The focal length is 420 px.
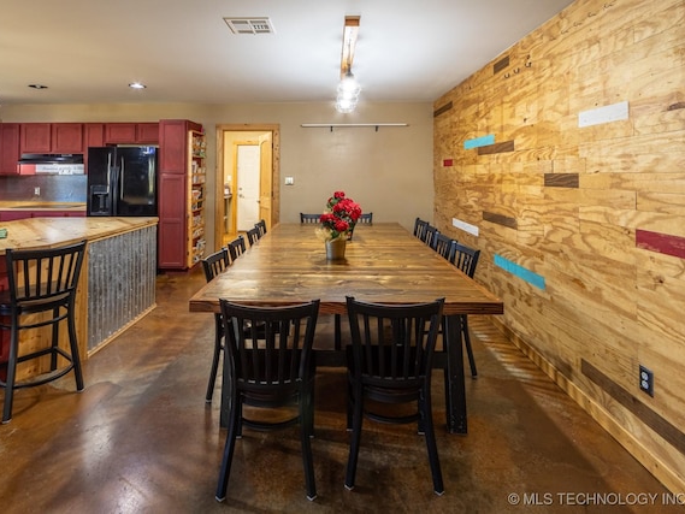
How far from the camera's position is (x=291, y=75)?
455cm

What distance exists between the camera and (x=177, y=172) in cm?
572

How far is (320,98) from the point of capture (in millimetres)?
5795

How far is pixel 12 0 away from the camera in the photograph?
2.74 meters

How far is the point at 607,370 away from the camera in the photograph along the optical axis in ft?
7.42

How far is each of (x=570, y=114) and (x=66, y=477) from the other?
10.8ft

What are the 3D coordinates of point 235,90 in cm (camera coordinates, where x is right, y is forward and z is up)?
(-136, 533, 211)

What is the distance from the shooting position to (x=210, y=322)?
155 inches

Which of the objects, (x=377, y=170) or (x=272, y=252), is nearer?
(x=272, y=252)

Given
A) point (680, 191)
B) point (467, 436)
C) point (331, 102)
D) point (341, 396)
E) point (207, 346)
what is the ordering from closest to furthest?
point (680, 191) < point (467, 436) < point (341, 396) < point (207, 346) < point (331, 102)

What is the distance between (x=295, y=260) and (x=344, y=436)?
1119 mm

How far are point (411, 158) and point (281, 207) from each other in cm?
207

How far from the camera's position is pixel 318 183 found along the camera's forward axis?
6.27m

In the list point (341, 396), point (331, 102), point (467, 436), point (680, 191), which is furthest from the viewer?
point (331, 102)

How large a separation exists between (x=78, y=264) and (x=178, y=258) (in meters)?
3.34

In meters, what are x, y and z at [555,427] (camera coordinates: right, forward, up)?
(1.15, 2.27, -0.92)

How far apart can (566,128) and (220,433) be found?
2727 millimetres

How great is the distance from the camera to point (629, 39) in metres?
2.08

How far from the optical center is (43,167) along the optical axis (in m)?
6.09

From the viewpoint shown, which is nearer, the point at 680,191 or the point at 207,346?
the point at 680,191

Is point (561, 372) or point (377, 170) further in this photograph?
point (377, 170)

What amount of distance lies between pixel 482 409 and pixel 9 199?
735 cm

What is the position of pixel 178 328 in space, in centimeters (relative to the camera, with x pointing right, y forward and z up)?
(-147, 376, -64)
